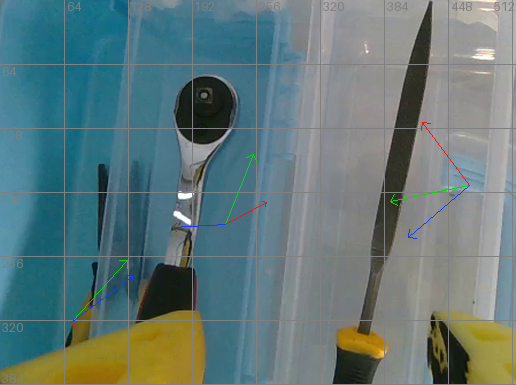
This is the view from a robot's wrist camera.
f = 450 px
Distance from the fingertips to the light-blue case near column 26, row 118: twenty-three centimetres.
